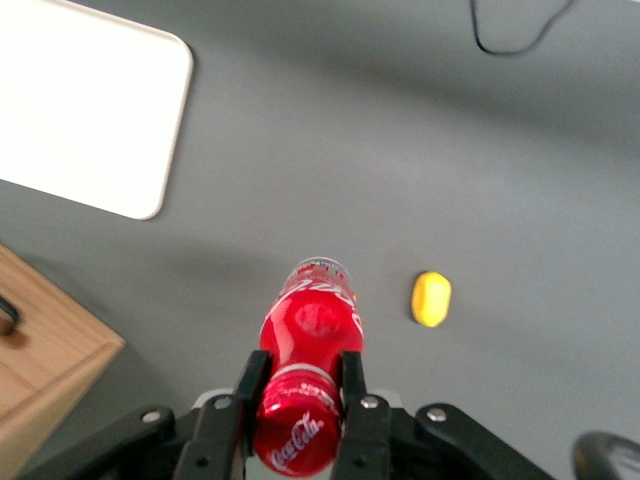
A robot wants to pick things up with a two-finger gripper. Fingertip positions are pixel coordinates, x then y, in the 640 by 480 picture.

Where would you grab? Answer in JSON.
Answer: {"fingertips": [[407, 293], [449, 300]]}

